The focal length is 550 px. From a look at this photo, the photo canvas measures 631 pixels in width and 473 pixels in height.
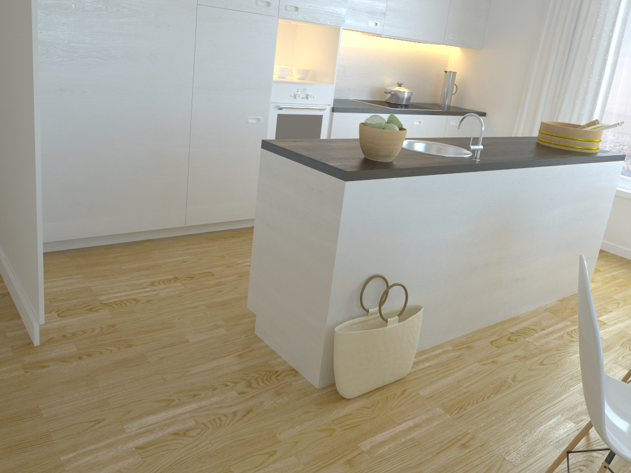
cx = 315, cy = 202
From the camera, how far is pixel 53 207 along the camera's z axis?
318cm

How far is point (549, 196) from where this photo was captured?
306 cm

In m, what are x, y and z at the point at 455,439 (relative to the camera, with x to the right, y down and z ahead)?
(0.54, 0.91, 2.10)

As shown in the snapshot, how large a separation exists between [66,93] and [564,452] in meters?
2.92

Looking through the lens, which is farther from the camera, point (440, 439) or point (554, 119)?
point (554, 119)

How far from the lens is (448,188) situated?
8.08ft

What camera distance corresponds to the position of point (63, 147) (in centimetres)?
312

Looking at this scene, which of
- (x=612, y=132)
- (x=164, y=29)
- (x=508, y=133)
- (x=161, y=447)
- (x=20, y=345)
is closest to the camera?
(x=161, y=447)

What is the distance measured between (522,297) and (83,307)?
2.43 metres

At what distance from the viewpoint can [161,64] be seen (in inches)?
131

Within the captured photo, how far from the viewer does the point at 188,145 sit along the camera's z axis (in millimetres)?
3596

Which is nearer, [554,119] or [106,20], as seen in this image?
[106,20]

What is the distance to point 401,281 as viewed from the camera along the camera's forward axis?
8.04ft

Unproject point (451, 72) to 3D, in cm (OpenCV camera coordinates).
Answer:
(138, -132, 553)

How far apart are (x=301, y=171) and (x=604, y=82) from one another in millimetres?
3423

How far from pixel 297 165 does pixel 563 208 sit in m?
1.79

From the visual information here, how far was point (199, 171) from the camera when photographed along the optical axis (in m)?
3.70

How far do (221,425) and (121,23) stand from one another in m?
2.29

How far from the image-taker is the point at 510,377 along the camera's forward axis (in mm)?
2572

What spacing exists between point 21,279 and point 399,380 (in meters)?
1.85

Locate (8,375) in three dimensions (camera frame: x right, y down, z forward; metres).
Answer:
(-1.21, 0.69, 2.16)

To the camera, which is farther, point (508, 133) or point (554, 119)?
point (508, 133)

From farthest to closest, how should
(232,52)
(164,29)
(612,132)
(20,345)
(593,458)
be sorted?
(612,132), (232,52), (164,29), (20,345), (593,458)
